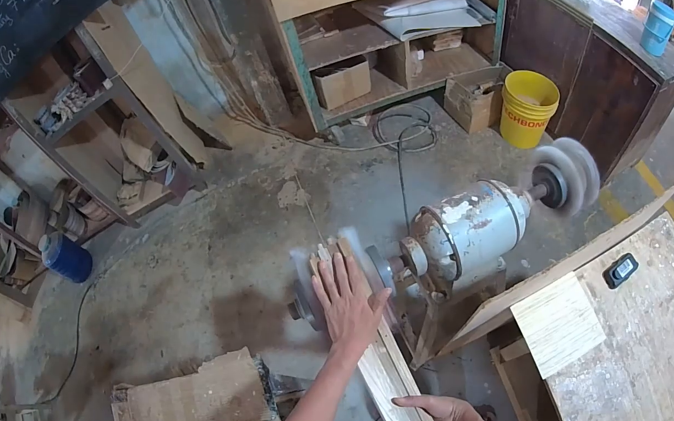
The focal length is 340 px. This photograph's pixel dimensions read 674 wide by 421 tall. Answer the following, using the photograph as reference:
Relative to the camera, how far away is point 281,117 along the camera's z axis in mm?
2166

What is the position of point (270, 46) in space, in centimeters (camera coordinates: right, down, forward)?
(-37.9, -91.3, 170.9)

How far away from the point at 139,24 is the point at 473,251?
6.965ft

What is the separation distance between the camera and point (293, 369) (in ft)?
4.55

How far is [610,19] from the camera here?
42.53 inches

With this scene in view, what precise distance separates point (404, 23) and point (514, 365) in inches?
65.32

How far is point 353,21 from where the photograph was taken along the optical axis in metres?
1.67

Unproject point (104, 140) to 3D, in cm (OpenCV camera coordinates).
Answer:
(-144.4, -44.2, 169.9)

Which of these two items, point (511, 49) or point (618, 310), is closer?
point (618, 310)

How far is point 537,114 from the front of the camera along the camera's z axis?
5.245 feet

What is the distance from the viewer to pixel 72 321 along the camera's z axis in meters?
1.68

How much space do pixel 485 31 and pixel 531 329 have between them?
6.096 ft

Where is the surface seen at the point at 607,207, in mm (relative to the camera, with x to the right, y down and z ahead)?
(1540, -35, 1486)

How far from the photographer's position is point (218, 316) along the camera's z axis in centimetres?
159.6

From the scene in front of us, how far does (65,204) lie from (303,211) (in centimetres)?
172.8

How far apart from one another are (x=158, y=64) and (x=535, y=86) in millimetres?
2308

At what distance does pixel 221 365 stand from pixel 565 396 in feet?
2.67

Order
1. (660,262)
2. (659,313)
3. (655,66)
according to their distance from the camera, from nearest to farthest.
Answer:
(659,313), (660,262), (655,66)

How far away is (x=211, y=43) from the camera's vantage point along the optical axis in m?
1.80

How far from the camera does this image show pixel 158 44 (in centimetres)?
170.9

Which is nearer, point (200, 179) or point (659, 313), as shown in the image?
point (659, 313)

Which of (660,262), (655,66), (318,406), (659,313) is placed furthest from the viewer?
(655,66)

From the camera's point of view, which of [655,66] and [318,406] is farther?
[655,66]
